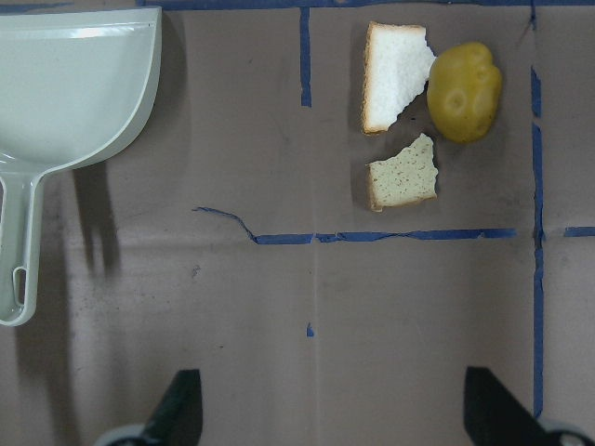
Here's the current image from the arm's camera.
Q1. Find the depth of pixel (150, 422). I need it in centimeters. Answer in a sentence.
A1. The range from the camera to pixel (150, 422) is 11.3 centimeters.

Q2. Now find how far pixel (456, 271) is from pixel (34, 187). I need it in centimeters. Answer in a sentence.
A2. The segment joining pixel (34, 187) and pixel (456, 271) has a length of 40.5 centimeters.

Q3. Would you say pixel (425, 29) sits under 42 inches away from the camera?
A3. Yes

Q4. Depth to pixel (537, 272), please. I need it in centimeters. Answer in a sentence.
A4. In this image, the depth of pixel (537, 272) is roughly 45.0 centimeters.

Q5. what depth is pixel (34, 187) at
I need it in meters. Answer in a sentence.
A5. Pixel (34, 187) has a depth from the camera of 0.368 meters.

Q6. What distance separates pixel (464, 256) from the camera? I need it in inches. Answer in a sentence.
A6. Seen from the camera, pixel (464, 256) lies at a depth of 17.6 inches.

